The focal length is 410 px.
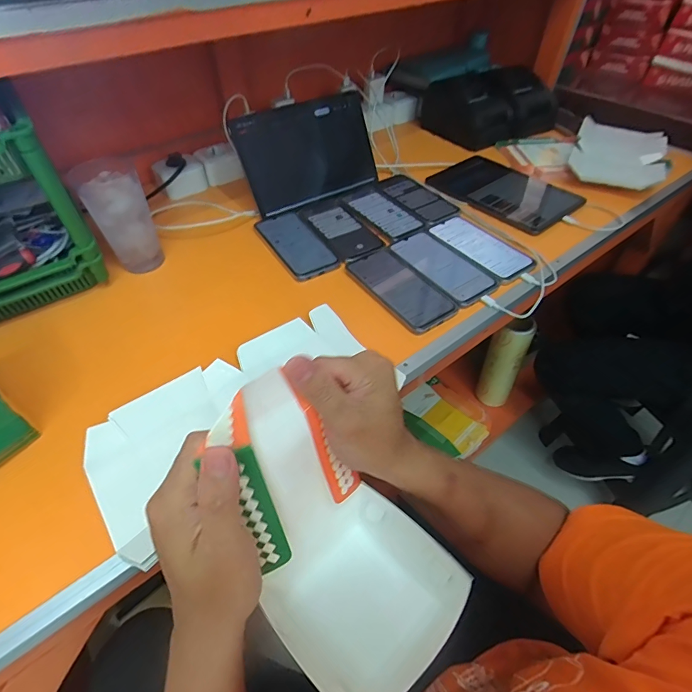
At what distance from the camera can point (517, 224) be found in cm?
68.7

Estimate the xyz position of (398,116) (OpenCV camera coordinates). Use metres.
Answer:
(0.126, -0.552, 0.979)

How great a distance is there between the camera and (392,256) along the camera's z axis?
629 mm

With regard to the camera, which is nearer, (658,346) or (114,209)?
(114,209)

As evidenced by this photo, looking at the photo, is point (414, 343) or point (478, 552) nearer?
point (478, 552)

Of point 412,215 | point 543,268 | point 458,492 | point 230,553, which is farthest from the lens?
point 412,215

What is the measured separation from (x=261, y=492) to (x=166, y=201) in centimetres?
67.2

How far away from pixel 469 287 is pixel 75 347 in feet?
1.739

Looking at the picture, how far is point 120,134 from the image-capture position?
2.443ft

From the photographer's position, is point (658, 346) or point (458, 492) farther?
point (658, 346)

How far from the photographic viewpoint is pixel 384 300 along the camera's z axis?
1.850ft

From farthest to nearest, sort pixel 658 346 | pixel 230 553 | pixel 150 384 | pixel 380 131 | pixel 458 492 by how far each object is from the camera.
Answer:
pixel 658 346
pixel 380 131
pixel 150 384
pixel 458 492
pixel 230 553

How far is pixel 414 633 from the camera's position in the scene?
1.002 feet

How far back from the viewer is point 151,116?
76.4cm

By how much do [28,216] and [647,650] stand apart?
83.0 cm

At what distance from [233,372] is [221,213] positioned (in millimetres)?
375

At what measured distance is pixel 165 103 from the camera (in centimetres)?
76.9

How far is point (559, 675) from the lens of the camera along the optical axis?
0.942 ft

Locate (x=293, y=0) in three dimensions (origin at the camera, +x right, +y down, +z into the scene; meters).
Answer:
(-0.071, -0.463, 0.546)

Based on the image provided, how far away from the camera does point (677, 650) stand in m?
0.224

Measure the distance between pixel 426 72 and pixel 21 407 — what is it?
3.061 feet

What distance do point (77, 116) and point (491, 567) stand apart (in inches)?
35.19

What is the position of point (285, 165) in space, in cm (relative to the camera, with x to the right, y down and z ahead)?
(-10.3, -31.0, 69.7)
